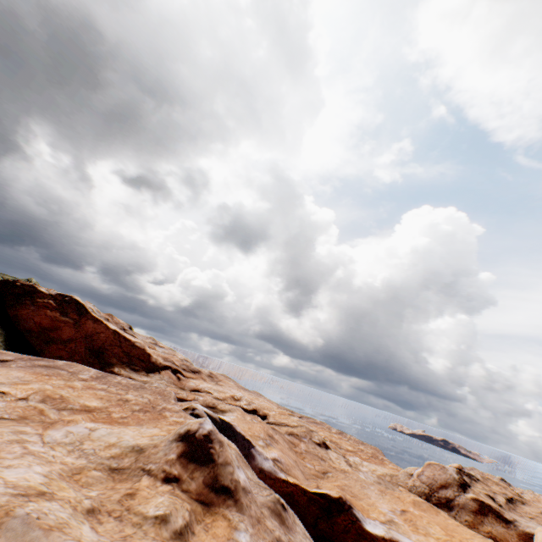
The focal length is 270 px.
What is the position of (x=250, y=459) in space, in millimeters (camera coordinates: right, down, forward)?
(-1684, 15297, 22000)

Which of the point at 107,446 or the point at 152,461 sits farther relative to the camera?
the point at 107,446

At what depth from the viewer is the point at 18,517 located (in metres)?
7.76

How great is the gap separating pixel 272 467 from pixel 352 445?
3858cm

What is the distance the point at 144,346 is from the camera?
139ft

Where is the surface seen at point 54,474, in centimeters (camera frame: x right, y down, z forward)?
(-934, 879, 1170)

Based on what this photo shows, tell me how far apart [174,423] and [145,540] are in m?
12.1

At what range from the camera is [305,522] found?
20.5 metres

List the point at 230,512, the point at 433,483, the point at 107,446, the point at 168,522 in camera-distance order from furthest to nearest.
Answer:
the point at 433,483, the point at 107,446, the point at 230,512, the point at 168,522

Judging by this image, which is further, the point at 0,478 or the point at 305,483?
the point at 305,483

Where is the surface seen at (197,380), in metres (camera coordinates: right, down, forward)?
(-12.65, 18.94, 46.81)

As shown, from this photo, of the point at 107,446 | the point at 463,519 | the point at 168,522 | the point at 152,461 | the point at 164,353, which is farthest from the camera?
the point at 164,353

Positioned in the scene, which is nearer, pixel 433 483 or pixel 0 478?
pixel 0 478

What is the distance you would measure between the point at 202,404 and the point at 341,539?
1584 centimetres

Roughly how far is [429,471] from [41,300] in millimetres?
59625

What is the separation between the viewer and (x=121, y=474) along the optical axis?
44.1 ft

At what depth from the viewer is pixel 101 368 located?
117 feet

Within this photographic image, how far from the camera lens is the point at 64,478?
38.8ft

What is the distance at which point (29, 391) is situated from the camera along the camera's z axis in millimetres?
18922

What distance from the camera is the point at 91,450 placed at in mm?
14727

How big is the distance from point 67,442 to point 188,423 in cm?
639

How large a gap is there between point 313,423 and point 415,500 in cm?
3192

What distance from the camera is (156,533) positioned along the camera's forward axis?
10.2m
